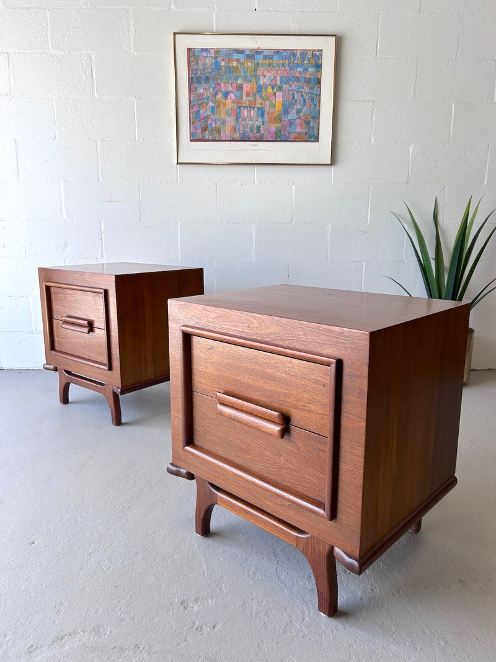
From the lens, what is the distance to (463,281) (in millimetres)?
2639

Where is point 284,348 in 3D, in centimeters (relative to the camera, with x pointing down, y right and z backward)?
(3, 7, -92)

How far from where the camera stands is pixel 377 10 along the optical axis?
2.36 meters

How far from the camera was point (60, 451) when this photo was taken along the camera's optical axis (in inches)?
67.2

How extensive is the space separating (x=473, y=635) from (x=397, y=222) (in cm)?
205

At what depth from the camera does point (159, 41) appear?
2.40 m

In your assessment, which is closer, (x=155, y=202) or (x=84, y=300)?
(x=84, y=300)

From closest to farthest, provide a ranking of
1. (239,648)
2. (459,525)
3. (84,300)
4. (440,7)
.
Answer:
(239,648)
(459,525)
(84,300)
(440,7)

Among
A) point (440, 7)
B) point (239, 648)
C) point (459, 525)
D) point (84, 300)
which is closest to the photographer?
point (239, 648)

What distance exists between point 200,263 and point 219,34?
1.14 m

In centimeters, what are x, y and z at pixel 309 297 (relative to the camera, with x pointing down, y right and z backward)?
(-8, 15, -119)

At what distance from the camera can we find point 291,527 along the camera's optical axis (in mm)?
1007

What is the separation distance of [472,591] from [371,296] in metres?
0.70

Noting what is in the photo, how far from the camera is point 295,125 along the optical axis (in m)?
2.44

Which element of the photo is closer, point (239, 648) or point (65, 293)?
point (239, 648)

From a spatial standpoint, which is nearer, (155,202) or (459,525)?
(459,525)

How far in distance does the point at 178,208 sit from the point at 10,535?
5.93ft

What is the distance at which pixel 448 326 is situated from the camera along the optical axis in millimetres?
1001

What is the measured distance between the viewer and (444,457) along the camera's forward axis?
110 cm

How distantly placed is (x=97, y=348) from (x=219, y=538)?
996 mm

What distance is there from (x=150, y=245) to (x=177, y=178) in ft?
1.25

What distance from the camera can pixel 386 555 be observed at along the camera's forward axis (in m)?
1.16

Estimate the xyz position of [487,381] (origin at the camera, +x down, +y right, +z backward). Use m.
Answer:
(0.27, 1.27, -2.52)
